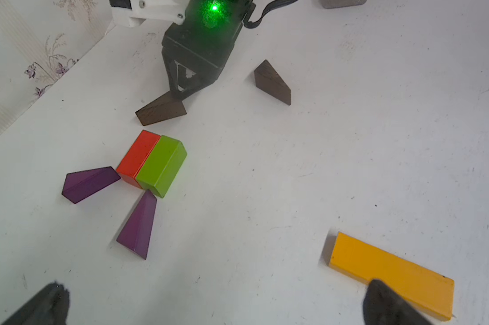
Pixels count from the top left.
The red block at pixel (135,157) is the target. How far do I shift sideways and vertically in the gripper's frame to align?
You'd move 9.4 cm left and 10.4 cm down.

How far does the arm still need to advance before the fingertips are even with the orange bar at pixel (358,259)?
Estimated 12.3 cm.

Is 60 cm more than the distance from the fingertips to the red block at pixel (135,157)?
yes

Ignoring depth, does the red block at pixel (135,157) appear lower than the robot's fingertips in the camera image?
No.

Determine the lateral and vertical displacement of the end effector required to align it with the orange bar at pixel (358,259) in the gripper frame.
Go 12.6 cm right and 12.8 cm down.

